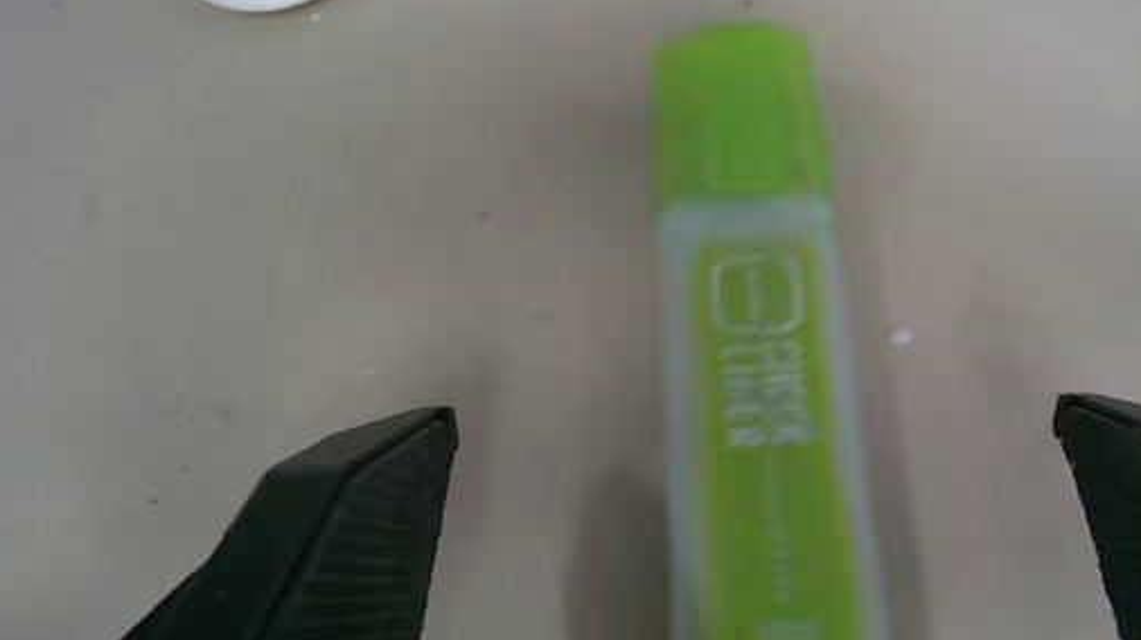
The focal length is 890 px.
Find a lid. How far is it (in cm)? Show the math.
Location: (740, 136)
Opposite edges: (659, 116), (816, 107)
Apparent span = sqrt((816 - 659)**2 + (116 - 107)**2) = 157 px
Actual span ~ 2.2 cm
Distance = focal length * actual span / apparent span = 890 * 2.2 / 157 = 12.5 cm
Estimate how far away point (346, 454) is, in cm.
7.9
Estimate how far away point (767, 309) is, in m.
0.112
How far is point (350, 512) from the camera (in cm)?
7.2
